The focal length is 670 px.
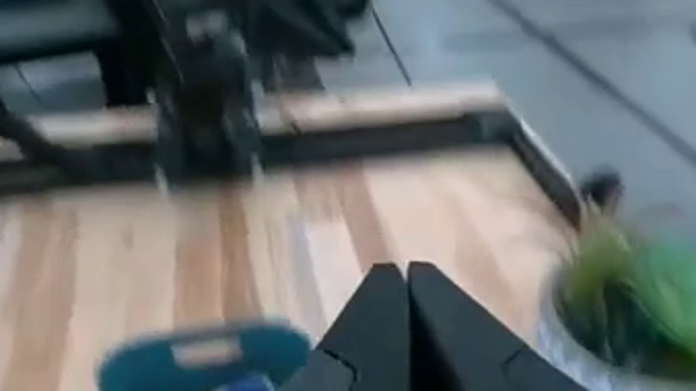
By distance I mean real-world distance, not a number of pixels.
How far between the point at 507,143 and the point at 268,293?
38.7cm

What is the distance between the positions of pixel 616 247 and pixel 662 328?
0.05m

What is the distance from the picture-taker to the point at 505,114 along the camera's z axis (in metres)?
0.87

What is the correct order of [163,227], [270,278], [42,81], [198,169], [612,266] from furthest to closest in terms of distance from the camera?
[42,81] → [198,169] → [163,227] → [270,278] → [612,266]

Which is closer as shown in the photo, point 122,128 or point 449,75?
point 122,128

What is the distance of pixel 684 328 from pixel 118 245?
517mm

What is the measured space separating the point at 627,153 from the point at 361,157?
2032 mm

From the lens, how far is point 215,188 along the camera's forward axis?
30.00 inches

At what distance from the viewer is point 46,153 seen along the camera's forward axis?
2.361 feet

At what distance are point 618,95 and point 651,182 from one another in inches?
25.90

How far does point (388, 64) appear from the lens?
311.7 centimetres

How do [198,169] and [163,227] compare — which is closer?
[163,227]

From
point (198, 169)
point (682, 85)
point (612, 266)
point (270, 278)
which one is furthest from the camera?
point (682, 85)

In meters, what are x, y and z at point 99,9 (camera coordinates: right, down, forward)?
(-0.397, -0.298, 1.048)

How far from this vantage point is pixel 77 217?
2.337ft

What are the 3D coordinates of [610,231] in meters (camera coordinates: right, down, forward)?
(0.161, 0.022, 0.414)

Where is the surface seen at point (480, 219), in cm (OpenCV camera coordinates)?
(14.1, 2.5, 72.0)

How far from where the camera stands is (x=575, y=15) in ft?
12.06

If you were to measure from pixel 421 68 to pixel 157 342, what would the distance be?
9.093 feet

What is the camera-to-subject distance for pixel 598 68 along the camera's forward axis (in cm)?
312.3

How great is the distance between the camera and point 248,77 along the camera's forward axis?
75.5cm

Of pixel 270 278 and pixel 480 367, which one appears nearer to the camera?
pixel 480 367

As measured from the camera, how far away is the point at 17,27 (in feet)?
3.22
